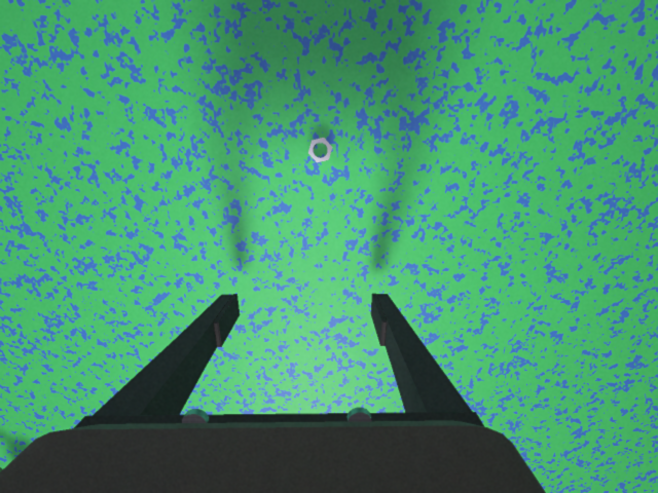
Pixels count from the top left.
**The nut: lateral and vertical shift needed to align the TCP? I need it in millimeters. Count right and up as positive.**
+7, +75

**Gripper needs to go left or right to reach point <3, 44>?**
left

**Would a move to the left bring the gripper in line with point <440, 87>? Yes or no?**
No

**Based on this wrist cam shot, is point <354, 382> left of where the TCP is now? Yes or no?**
No

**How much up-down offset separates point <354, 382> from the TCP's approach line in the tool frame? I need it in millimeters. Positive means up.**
-64

